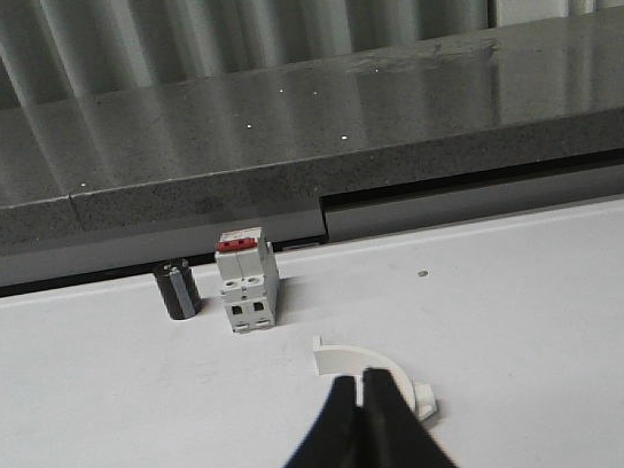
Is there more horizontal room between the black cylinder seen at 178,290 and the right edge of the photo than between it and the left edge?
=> Yes
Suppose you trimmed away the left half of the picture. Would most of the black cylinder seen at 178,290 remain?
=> No
